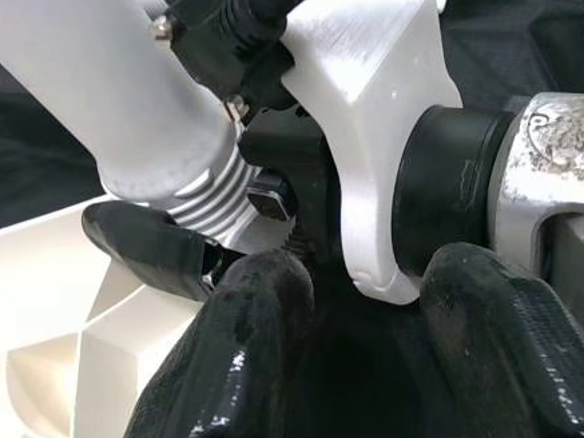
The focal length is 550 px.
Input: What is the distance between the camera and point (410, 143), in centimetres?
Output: 11.8 cm
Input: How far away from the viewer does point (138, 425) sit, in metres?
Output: 0.063 m
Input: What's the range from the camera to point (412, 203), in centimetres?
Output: 11.6 cm
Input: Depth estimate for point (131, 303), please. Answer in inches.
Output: 7.1 in
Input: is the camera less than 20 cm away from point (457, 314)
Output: Yes
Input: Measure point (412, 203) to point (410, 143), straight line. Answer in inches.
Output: 0.5 in
